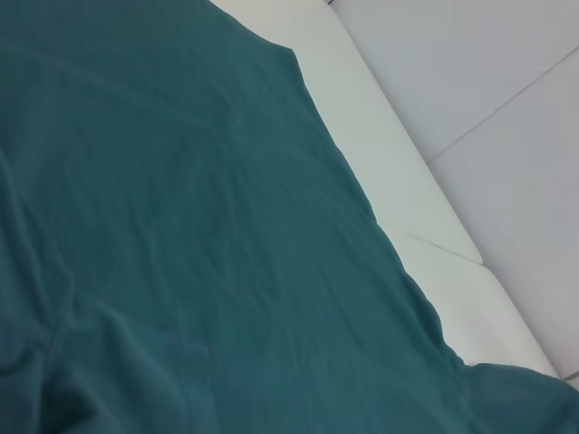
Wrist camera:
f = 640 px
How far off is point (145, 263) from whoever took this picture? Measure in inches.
13.5 inches

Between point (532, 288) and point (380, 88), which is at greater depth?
point (380, 88)

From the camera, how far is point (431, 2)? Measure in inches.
42.8 inches

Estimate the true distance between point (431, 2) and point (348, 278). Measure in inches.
27.9 inches

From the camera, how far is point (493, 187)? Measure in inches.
38.1 inches

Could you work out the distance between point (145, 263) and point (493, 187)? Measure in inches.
28.9 inches

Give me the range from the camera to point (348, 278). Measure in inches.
21.0 inches

